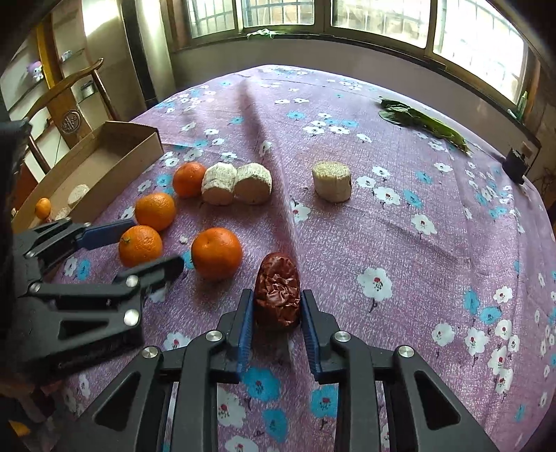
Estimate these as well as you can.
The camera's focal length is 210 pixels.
How much distance separates the camera from the surface at <141, 86>?
It's 1.175 meters away.
How much distance separates the camera from the surface at <325, 398>?
It's 0.095 meters away.
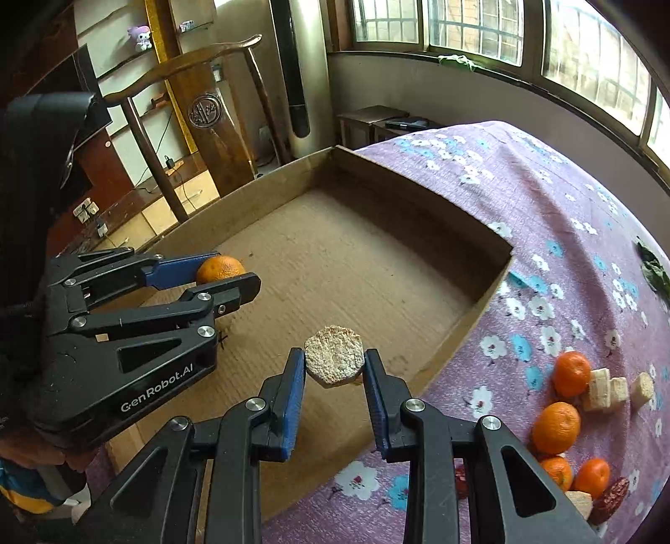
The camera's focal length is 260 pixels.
How much distance separates the camera from the tangerine near <220, 269>?
It's 0.146 meters away.
How much distance separates the camera from the beige round chunk near <334, 360>?
It's 0.115 meters away.
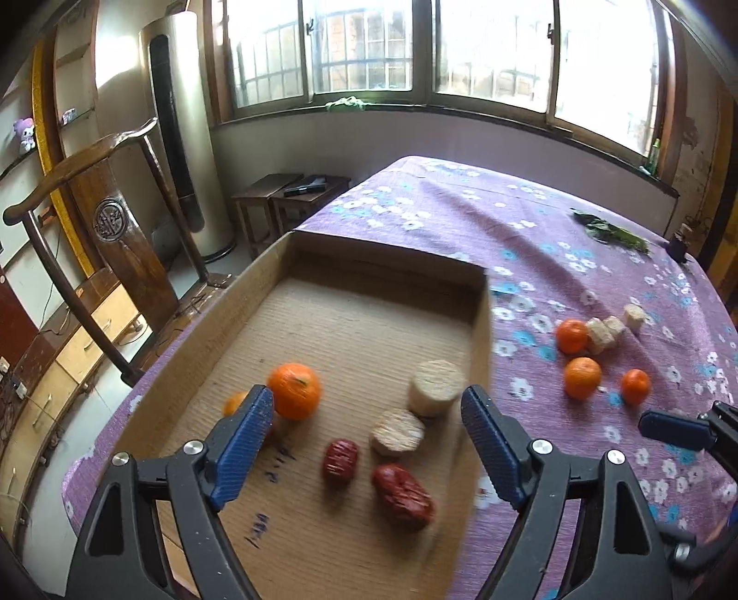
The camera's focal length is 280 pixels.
How much distance separates the camera from the round orange tangerine near <294, 390>?
It's 0.162 meters away.
How much distance separates the camera from the bench near <461, 221>?
It's 0.394 meters away.
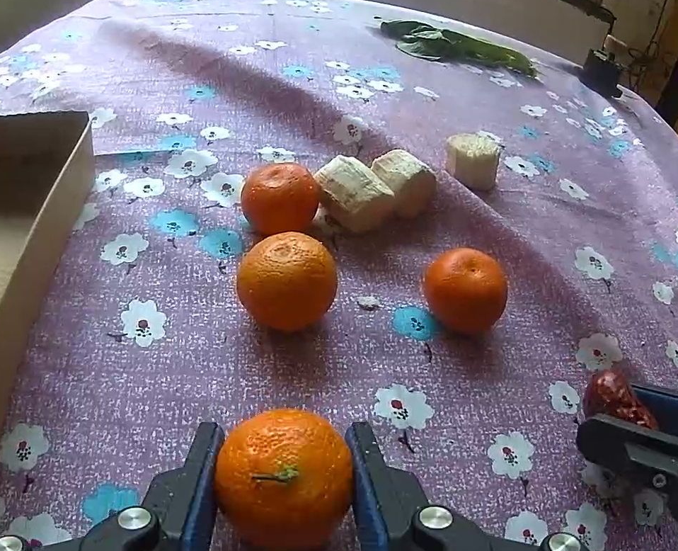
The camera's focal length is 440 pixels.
How much distance separates the camera from the cardboard tray near <32, 239>?
It's 0.129 meters away.
How much distance separates the camera from the mandarin near <282, 480>?
It's 0.088 meters away.
